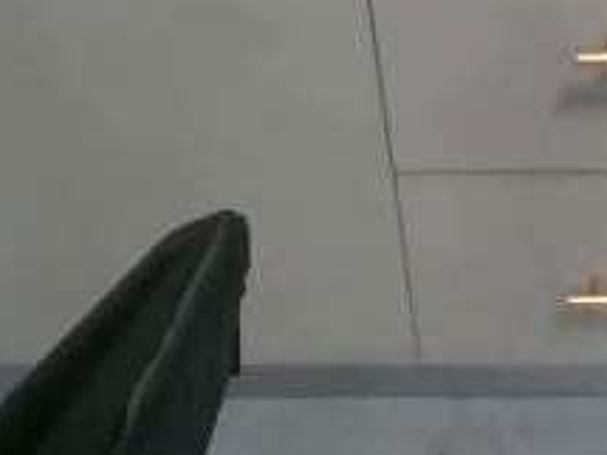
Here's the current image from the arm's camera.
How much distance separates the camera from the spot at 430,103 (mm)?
About 635 millimetres.

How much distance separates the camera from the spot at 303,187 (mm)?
About 711 millimetres.

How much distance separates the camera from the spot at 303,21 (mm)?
About 612 millimetres.

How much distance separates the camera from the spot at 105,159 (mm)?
About 724 millimetres.

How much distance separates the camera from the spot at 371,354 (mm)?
About 836 millimetres.

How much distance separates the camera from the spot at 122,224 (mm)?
About 769 millimetres.

